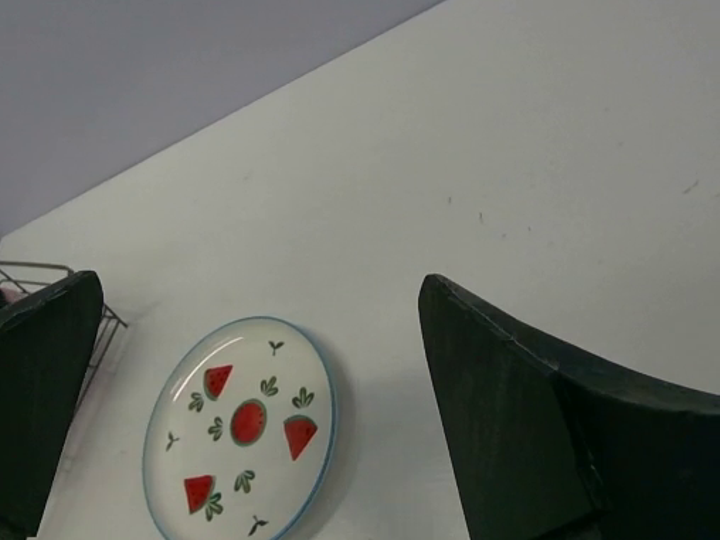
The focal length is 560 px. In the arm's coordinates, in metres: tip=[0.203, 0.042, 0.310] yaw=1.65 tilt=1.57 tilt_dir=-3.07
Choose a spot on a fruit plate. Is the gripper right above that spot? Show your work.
Fruit plate: at (243, 421)
Going straight down, the gripper lands at: (551, 508)
Gap right in the picture ≈ -0.233 m
Gap up in the picture ≈ 0.098 m
Picture right, in the arm's axes = (cos(yaw), sin(yaw)) = (cos(1.65), sin(1.65)) = (-0.079, 0.997)
Picture up, in the arm's axes = (-sin(yaw), cos(yaw)) = (-0.997, -0.079)
Move = gap right * picture right + gap up * picture up = -0.233 * (-0.079, 0.997) + 0.098 * (-0.997, -0.079) = (-0.079, -0.240) m
Goal = tip + move = (0.203, 0.042) + (-0.079, -0.240) = (0.124, -0.198) m
Distance to move = sqrt((-0.079)^2 + (-0.240)^2) = 0.253 m
Lined up (within 0.02 m)? 0.253 >= 0.02, so no
